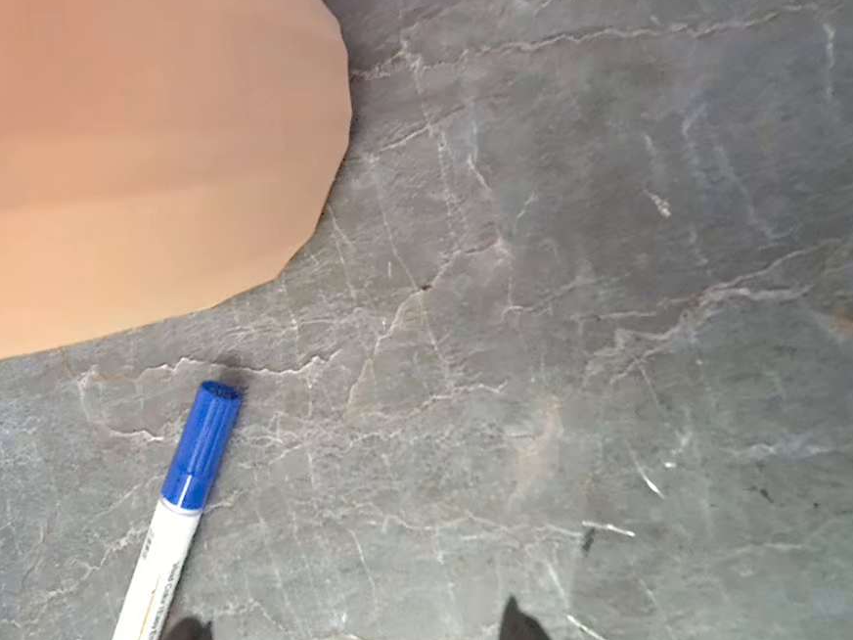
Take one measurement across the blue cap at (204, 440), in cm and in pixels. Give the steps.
Actual span ≈ 3.7 cm
Edge pixels: (180, 508), (224, 384)
Span in pixels = √((224 − 180)² + (508 − 384)²) = 132 px
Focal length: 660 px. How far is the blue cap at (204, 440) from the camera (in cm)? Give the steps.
Distance = focal length × actual span ÷ span in pixels = 660 × 3.7 ÷ 132 = 18.5 cm
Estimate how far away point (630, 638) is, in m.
0.150
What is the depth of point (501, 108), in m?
0.169
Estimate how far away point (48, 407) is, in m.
0.240
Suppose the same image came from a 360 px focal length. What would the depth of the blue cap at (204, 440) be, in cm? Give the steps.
Distance = focal length × actual span ÷ span in pixels = 360 × 3.7 ÷ 132 = 10.1 cm
